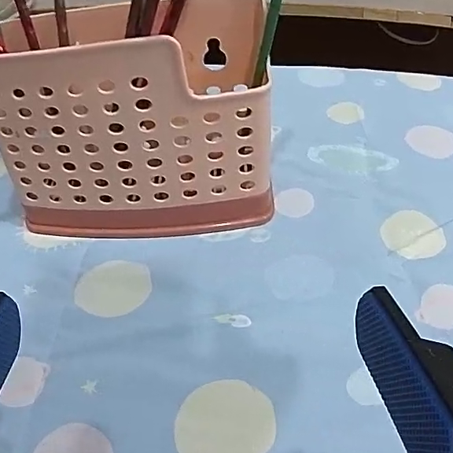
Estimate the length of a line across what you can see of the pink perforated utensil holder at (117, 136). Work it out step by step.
True size ≈ 15.9 cm
Edge pixels: (110, 4), (136, 236)
Size in pixels = √((136 − 110)² + (236 − 4)²) = 233 px
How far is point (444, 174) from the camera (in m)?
0.348
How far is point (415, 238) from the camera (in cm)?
30.3
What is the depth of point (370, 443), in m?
0.206
